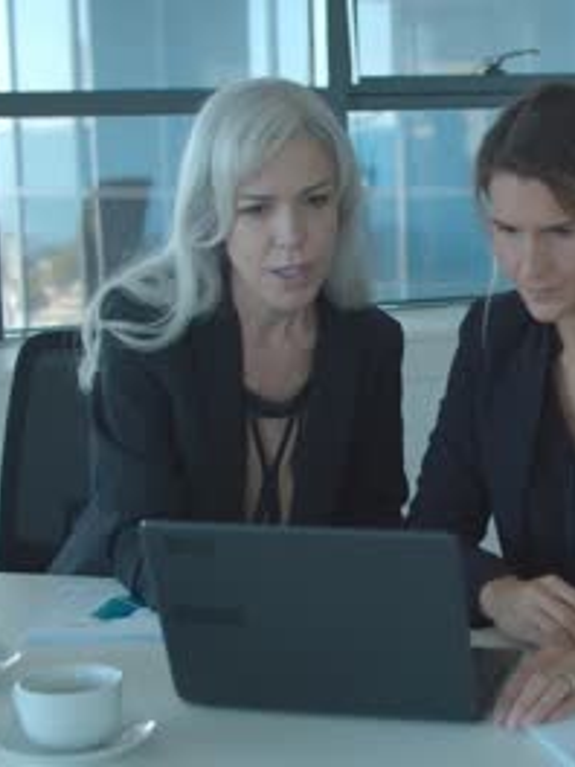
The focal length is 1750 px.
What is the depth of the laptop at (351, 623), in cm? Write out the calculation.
Endpoints: (162, 639), (516, 653)
Actual span ≈ 31.3 cm
Span in the image = √((516 − 162)² + (653 − 639)²) = 354 px
Depth = focal length × actual span / span in the image = 1750 × 31.3 / 354 = 154.7 cm
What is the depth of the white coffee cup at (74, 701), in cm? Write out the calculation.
Endpoints: (13, 706), (122, 706)
Actual span ≈ 9.2 cm
Span in the image = 122 − 13 = 109 px
Depth = focal length × actual span / span in the image = 1750 × 9.2 / 109 = 147.7 cm
